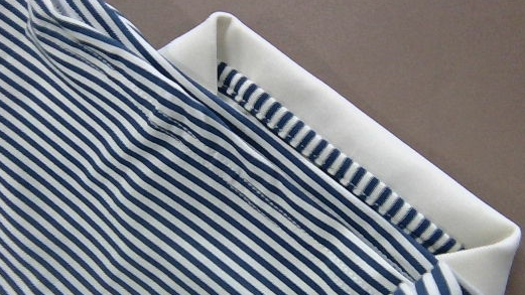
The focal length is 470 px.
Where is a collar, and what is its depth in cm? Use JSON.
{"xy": [490, 237], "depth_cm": 19.4}
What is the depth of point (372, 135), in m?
0.201
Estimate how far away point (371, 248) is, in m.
0.200
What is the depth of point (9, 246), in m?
0.236
